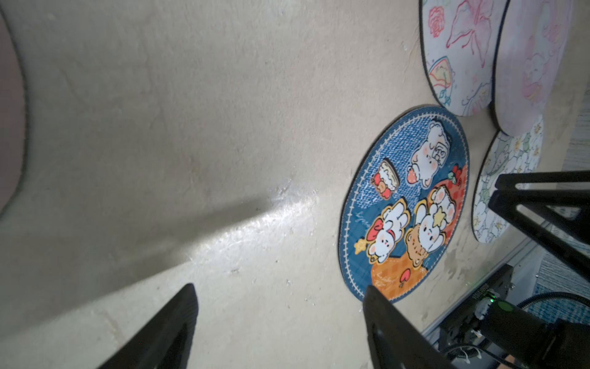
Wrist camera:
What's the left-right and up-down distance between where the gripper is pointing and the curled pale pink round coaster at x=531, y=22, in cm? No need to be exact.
25 centimeters to the right and 13 centimeters up.
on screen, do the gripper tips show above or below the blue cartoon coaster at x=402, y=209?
In the shot, the gripper tips are below the blue cartoon coaster at x=402, y=209.
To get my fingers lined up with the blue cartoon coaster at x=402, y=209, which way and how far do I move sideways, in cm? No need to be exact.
10 centimeters to the right, roughly.
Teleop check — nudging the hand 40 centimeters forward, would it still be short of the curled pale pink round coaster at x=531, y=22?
No.
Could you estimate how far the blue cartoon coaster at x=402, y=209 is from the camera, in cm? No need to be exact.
Somewhere near 18 centimeters.
